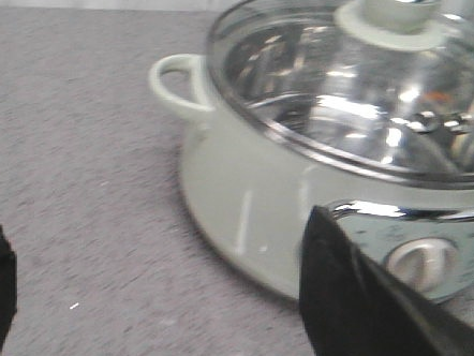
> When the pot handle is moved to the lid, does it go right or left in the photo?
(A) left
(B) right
B
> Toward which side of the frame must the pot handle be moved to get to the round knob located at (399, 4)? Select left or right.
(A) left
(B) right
B
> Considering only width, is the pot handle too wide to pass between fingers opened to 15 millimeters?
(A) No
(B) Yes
B
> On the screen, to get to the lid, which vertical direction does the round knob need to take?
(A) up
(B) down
B
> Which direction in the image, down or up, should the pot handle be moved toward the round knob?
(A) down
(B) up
B
